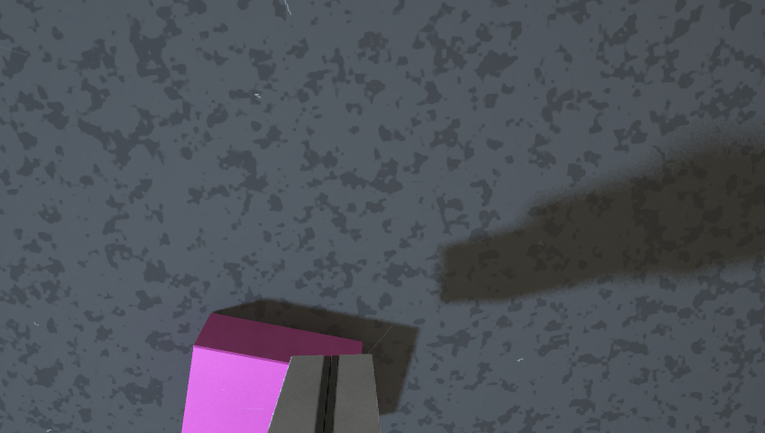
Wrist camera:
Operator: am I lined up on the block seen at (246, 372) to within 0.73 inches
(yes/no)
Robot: No.
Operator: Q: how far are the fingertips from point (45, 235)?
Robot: 10.7 centimeters.
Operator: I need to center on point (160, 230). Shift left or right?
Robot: Left.
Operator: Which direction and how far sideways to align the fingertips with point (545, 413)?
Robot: 7.3 centimeters right.
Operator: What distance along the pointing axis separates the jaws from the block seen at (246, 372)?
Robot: 2.4 centimeters.
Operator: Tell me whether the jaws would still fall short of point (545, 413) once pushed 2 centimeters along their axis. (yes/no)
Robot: Yes.
